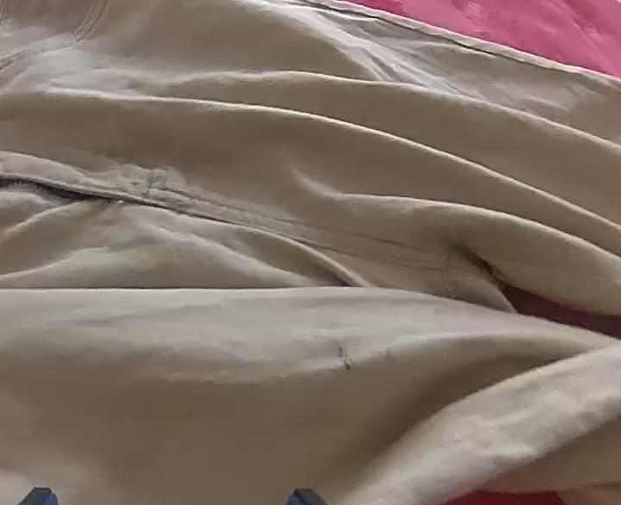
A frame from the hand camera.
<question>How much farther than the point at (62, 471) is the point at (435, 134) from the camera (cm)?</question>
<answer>Roughly 10.4 cm</answer>
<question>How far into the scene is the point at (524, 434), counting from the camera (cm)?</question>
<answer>Roughly 19.1 cm</answer>
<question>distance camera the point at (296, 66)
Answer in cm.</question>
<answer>Roughly 31.5 cm</answer>
